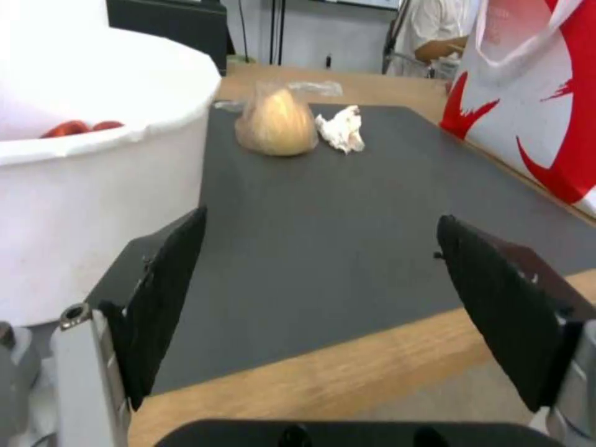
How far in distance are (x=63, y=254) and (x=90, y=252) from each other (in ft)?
0.038

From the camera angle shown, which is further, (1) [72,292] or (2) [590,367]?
(1) [72,292]

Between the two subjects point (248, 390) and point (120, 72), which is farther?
point (120, 72)

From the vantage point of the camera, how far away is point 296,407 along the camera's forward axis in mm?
159

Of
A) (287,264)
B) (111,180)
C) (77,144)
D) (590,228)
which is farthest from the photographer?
(590,228)

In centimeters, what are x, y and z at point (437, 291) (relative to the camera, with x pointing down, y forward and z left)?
(3.9, 23.7, -11.1)

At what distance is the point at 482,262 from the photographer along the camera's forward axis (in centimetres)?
9.6

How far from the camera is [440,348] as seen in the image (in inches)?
7.83

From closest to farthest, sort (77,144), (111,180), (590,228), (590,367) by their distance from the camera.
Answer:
(590,367) → (77,144) → (111,180) → (590,228)

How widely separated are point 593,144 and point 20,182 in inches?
19.95

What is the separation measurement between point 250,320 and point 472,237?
0.448 feet

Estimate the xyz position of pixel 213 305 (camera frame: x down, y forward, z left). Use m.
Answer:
(0.040, 0.199, 0.054)

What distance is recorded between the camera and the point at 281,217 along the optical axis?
28.2 centimetres

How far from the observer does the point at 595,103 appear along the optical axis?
1.092 ft

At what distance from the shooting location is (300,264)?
239mm

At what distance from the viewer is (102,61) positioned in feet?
0.872

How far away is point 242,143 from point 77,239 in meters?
0.240

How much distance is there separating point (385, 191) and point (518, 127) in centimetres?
22.9

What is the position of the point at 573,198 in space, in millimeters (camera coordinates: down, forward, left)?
(-25, 377, -349)

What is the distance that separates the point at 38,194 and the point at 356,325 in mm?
178

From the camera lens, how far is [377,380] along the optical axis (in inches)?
6.98

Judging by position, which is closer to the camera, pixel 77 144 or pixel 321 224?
pixel 77 144

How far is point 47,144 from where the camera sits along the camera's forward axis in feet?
0.379
